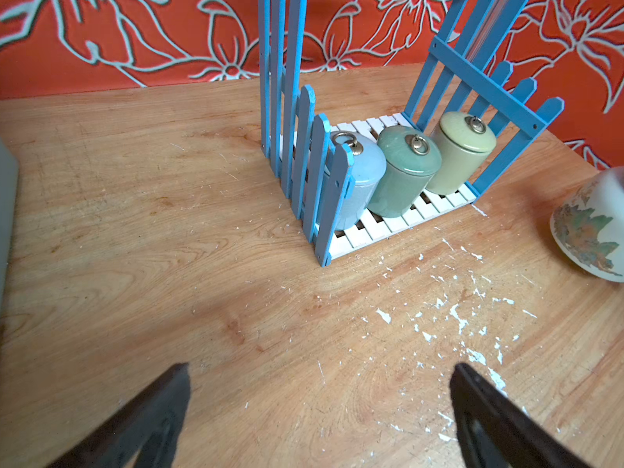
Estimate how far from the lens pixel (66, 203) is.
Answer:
Depth: 31.3 cm.
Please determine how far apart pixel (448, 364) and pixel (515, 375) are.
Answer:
The distance is about 8.0 cm.
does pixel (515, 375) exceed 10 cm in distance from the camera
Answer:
yes
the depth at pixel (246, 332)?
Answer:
27.3 cm, roughly.
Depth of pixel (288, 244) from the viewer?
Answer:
Close to 33.3 cm.
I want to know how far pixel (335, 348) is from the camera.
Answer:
Looks like 27.8 cm.
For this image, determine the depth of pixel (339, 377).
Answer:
Estimated at 26.5 cm.
